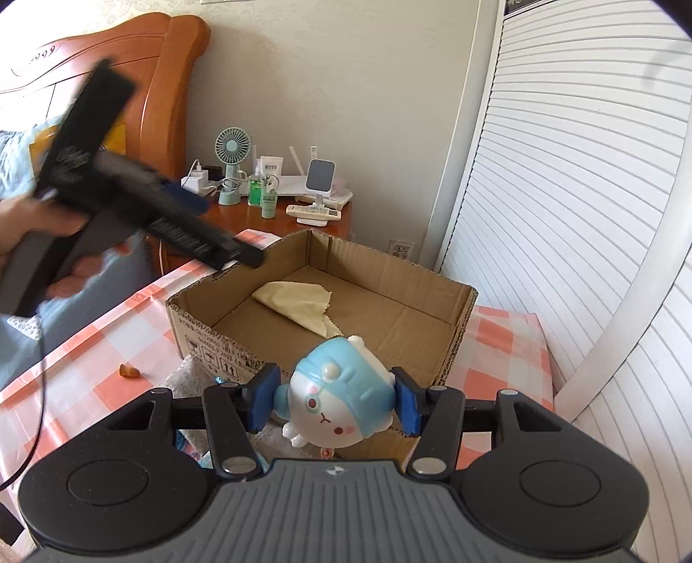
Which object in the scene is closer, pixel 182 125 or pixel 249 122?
pixel 182 125

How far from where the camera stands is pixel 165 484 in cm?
4.9

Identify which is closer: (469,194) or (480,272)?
(480,272)

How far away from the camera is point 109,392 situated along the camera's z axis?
261mm

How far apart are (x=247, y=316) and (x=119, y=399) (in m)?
0.173

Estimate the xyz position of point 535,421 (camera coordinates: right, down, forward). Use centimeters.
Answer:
(5.9, 3.7, 7.8)

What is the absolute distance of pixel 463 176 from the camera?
2.892ft

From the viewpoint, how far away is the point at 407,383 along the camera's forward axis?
0.393 feet

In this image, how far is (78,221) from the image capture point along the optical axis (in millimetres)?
144

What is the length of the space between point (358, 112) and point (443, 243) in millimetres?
497

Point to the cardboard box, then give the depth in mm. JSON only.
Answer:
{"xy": [454, 341], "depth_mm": 295}

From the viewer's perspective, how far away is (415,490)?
0.053 metres

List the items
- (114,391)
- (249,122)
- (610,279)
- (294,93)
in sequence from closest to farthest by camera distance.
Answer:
1. (114,391)
2. (610,279)
3. (294,93)
4. (249,122)

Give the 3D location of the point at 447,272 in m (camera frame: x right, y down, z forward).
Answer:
(0.344, -0.073, 0.959)

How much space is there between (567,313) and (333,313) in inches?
13.65

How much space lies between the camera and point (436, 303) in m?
0.405

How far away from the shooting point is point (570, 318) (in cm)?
38.1

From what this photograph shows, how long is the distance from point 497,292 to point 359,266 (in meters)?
0.368
